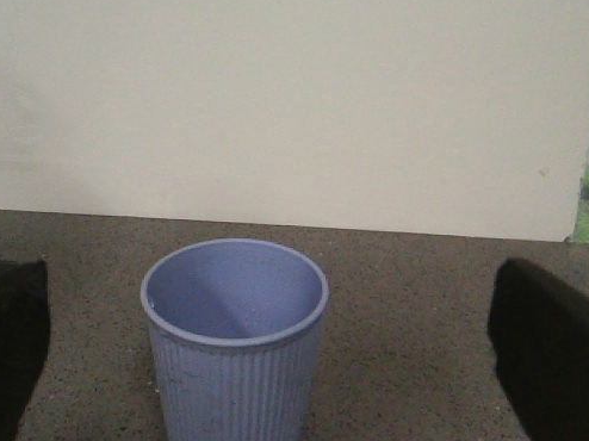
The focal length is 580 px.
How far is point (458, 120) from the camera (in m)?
0.515
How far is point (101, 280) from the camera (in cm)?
45.7
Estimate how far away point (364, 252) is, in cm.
50.9
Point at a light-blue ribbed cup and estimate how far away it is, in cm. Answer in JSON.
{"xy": [233, 305], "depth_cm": 29.3}
